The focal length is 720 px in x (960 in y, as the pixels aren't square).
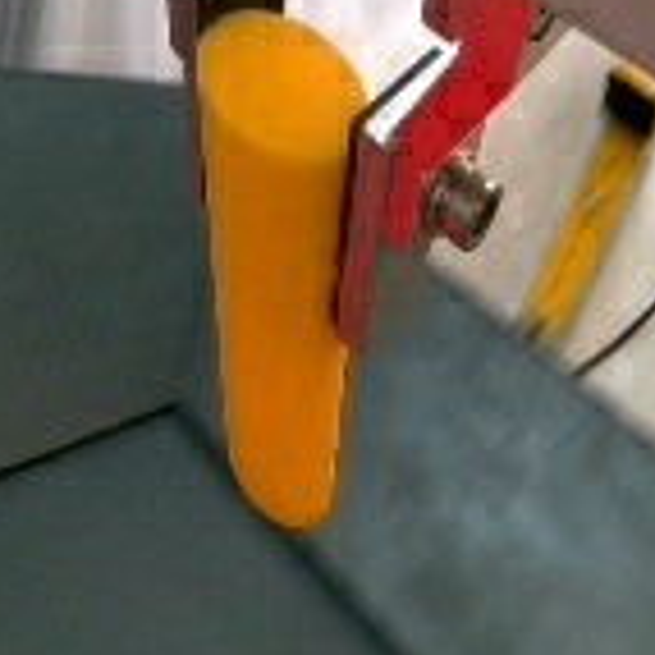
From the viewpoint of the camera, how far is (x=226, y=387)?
0.167 meters

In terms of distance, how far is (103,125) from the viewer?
557 millimetres

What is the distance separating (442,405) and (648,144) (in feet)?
0.695

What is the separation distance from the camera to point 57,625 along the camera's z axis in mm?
400

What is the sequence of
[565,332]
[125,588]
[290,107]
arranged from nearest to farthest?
[290,107]
[125,588]
[565,332]

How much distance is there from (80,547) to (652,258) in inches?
18.88

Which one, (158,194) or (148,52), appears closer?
(158,194)

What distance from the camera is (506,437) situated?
54.3 cm

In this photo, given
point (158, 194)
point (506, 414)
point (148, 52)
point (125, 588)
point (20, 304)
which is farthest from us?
point (148, 52)

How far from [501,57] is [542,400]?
477 millimetres

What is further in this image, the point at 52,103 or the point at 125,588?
the point at 52,103

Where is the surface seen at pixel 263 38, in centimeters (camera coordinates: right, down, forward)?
(-1.1, -3.8, 12.8)

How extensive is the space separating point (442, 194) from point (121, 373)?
18.38 inches

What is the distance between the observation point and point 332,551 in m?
0.525

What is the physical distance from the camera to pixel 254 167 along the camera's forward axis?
119mm

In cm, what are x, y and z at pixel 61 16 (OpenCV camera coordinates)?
(-35.1, -30.9, 93.1)

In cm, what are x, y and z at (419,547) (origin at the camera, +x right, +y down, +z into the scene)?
(6.5, 11.9, 51.9)

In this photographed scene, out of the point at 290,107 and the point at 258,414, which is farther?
the point at 258,414

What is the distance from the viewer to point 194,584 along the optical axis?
47.0 cm

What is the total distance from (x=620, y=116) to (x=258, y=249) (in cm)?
51.5

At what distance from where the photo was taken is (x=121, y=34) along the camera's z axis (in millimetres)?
893

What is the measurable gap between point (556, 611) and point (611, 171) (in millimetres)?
259

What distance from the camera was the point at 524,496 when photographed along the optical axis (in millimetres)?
525
